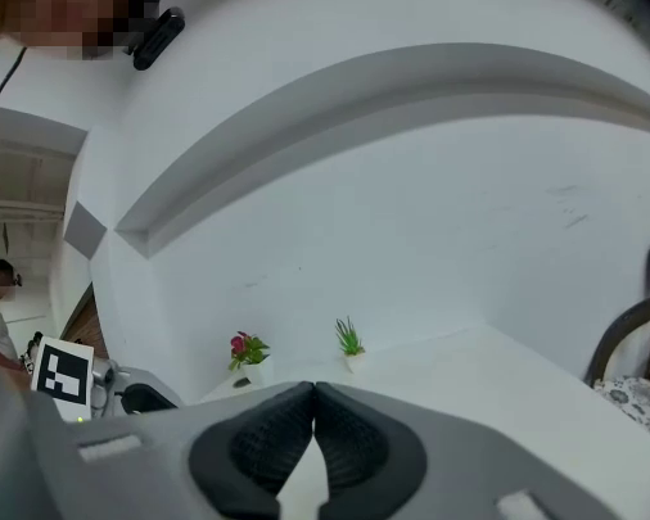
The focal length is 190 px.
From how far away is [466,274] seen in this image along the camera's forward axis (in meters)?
0.442

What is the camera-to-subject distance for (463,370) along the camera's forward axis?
0.935 ft

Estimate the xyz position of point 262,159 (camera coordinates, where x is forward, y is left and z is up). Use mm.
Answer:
(596, 200, 334)

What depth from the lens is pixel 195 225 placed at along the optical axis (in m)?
0.660

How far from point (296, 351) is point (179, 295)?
1.835 ft

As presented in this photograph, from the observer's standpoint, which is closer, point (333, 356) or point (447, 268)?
point (447, 268)

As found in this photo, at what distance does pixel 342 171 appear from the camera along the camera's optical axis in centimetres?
53.1

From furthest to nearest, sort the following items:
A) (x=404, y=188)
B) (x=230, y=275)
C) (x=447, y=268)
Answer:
1. (x=230, y=275)
2. (x=404, y=188)
3. (x=447, y=268)

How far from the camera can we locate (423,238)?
0.474 m

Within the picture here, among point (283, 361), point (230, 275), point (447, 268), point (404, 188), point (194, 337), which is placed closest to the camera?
point (447, 268)

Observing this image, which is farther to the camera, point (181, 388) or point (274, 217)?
point (181, 388)

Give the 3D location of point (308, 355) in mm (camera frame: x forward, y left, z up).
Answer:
(533, 47, -283)

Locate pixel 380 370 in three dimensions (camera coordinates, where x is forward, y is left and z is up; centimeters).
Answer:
(38.7, -13.0, -24.7)

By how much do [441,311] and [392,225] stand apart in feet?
0.846

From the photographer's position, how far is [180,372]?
0.689 meters

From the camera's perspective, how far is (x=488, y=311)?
42.0 centimetres

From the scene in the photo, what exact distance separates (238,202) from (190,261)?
0.308m

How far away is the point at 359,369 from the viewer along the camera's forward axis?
40.8 centimetres

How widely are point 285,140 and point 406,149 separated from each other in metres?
0.365

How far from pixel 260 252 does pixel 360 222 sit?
1.020 feet

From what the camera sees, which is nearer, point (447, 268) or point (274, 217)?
point (447, 268)

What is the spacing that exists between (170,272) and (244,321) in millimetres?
445

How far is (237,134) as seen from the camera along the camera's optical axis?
0.514 m
